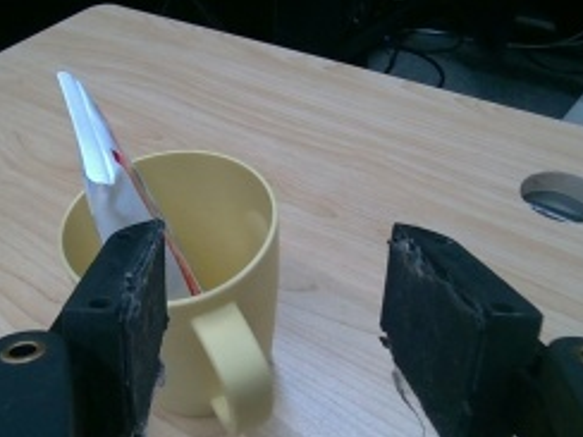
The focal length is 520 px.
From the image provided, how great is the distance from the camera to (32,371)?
6.1cm

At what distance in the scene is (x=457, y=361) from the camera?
80 millimetres

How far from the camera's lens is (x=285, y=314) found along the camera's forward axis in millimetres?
287

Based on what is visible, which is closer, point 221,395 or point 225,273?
point 221,395

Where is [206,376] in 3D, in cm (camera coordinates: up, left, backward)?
(-6.3, 3.4, -20.2)

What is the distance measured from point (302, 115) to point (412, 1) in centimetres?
158.4

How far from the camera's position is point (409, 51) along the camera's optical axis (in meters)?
1.870

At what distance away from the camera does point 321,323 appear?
0.926 ft

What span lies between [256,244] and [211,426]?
0.090 meters

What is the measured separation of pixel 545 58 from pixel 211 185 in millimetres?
1837

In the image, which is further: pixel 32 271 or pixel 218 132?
pixel 218 132

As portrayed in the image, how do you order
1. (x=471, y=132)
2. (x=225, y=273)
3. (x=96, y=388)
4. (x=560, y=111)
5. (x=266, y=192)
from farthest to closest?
1. (x=560, y=111)
2. (x=471, y=132)
3. (x=225, y=273)
4. (x=266, y=192)
5. (x=96, y=388)

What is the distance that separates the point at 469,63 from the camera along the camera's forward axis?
1.789 meters

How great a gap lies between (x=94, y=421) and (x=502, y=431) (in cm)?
6.0

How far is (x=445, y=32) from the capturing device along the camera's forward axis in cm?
195.8

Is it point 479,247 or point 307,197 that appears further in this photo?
point 307,197

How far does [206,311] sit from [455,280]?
0.108m

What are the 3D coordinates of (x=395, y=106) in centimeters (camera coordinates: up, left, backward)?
(8.9, -8.2, -43.4)

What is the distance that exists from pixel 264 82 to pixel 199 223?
0.254 metres

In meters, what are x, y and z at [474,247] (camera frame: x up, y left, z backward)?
(-0.018, -0.107, -0.321)

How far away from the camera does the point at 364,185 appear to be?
1.196ft

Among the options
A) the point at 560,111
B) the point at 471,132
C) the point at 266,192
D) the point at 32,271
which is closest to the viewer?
the point at 266,192

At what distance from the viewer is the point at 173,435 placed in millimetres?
236
